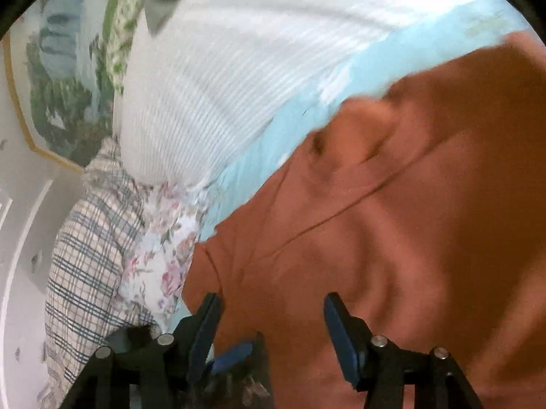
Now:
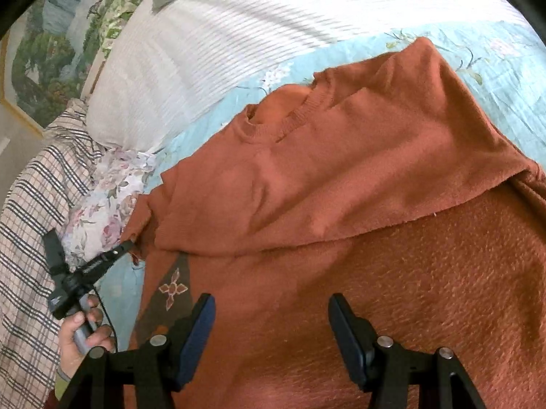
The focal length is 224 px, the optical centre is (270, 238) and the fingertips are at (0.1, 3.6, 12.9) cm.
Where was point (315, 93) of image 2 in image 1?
[406, 118]
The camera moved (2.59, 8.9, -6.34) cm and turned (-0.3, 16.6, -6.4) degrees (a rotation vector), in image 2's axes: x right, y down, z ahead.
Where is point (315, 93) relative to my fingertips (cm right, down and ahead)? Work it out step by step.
Same point in image 1: (406, 118)
Lens distortion: too large to triangulate
Depth ≈ 24.5 cm
Right of the camera ≈ 5.9 cm
Down from the camera ≈ -19.0 cm
From the fingertips = (right, down, depth) - fingertips = (5.9, -19.0, 24.5) - (0.1, 3.6, 12.9) = (5.8, -22.6, 11.6) cm
Between the fingers? no
